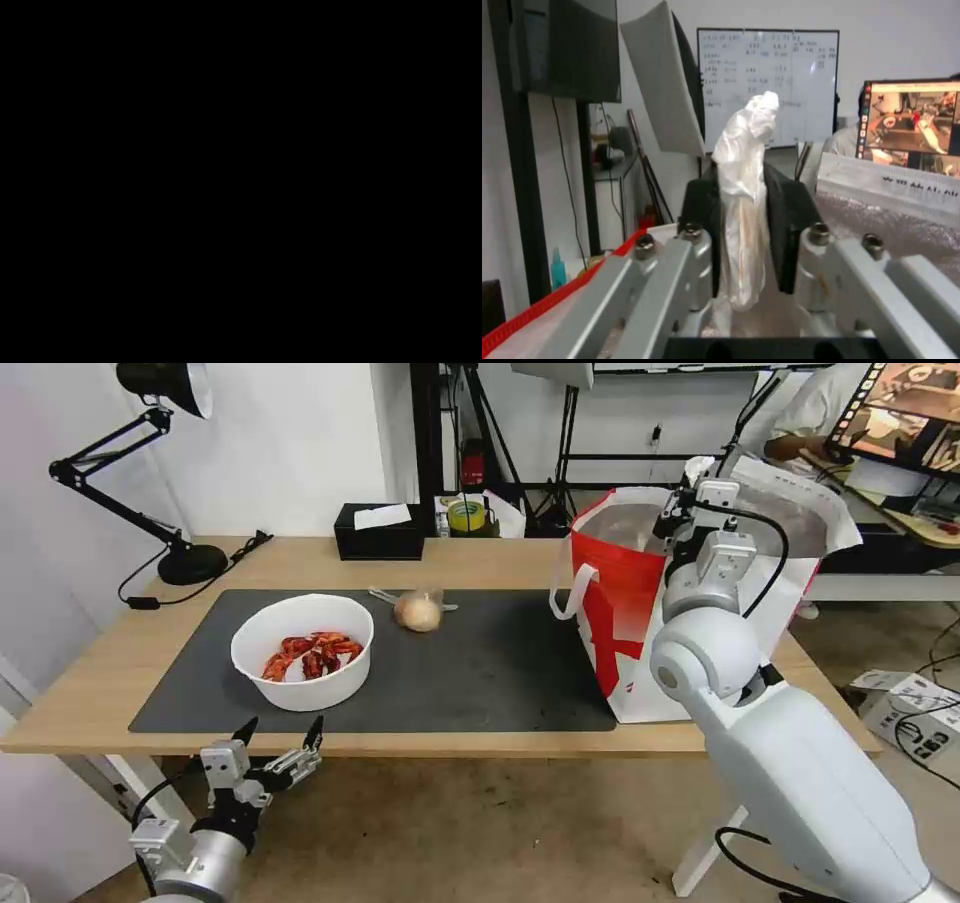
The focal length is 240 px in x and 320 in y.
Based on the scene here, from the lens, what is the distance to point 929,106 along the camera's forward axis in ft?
3.268

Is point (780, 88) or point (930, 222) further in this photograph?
point (780, 88)

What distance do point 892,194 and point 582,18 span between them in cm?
99.8

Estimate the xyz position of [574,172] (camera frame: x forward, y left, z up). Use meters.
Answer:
(1.116, 0.690, 0.025)

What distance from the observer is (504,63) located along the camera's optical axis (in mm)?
566

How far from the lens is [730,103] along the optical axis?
2465 mm

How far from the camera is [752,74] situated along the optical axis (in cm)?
245.7

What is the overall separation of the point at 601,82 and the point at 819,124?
7.645 ft

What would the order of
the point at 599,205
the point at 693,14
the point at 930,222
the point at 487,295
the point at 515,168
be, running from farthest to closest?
the point at 693,14 > the point at 599,205 > the point at 515,168 > the point at 487,295 > the point at 930,222

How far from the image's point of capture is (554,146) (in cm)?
95.1

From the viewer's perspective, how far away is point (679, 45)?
1.316 meters

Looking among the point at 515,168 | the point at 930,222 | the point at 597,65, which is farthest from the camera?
the point at 597,65

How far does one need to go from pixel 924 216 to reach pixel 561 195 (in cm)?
115.9

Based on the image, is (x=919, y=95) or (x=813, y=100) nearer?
(x=919, y=95)

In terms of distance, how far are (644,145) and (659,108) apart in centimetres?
102.9

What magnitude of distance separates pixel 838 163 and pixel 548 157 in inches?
40.72

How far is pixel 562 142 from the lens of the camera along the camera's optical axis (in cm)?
101.7

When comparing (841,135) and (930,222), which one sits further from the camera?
(841,135)

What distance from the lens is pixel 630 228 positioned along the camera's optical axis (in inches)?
74.51

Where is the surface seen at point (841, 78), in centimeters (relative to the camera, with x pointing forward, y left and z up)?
(268.8, -133.8, 84.6)

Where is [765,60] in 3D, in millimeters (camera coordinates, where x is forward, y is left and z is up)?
(2462, -445, 913)

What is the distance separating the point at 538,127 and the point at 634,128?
1632 mm

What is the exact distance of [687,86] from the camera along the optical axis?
1.415m
